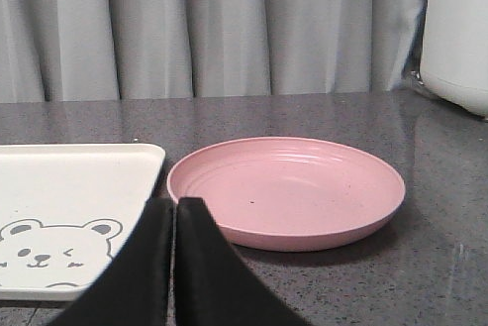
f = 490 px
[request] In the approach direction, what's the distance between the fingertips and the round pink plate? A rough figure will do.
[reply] 29 centimetres more.
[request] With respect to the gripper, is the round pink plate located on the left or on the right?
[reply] Hmm, right.
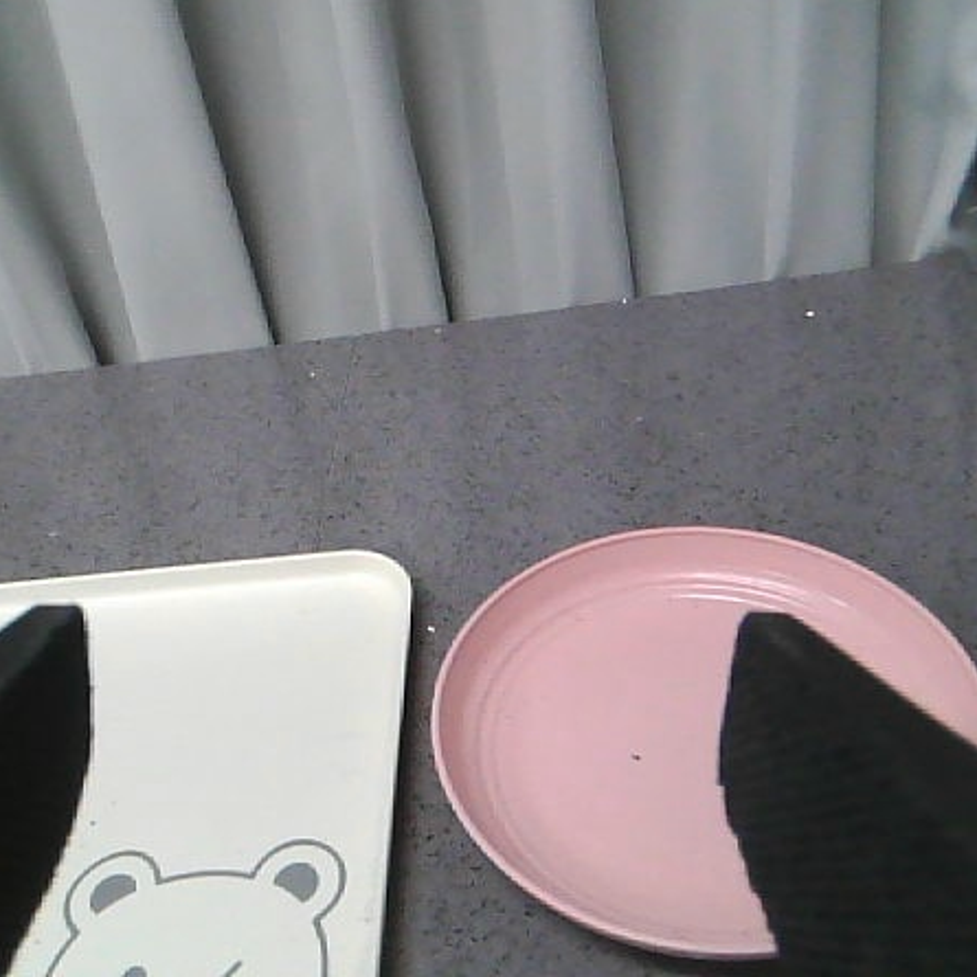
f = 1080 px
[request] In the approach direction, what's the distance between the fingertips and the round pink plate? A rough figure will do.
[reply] 28 centimetres more.
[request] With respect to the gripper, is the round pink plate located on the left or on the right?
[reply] Hmm, right.
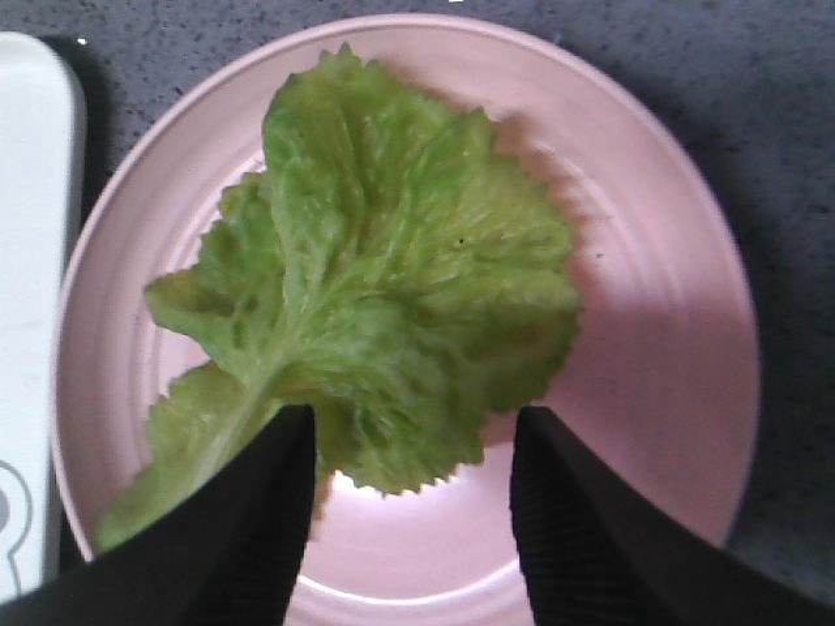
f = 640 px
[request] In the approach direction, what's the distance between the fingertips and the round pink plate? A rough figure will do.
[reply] 5 centimetres more.
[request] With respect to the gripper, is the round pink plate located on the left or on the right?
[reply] Hmm, right.
